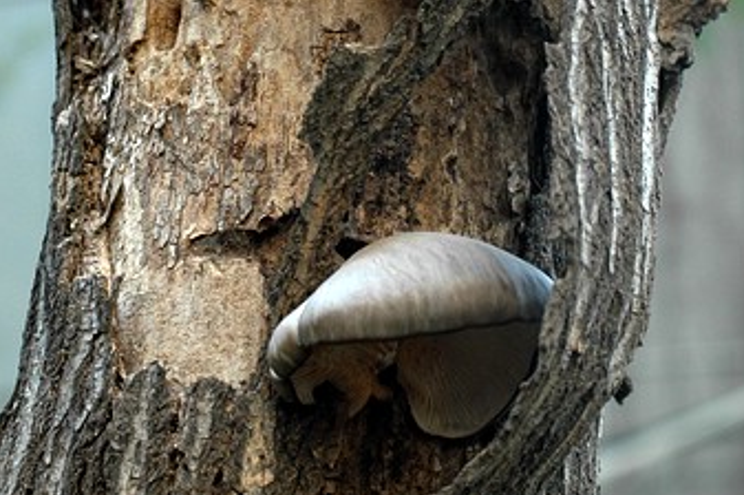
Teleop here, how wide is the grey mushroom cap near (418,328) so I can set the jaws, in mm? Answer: About 95 millimetres across.
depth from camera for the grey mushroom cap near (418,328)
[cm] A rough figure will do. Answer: I'd estimate 90 centimetres.
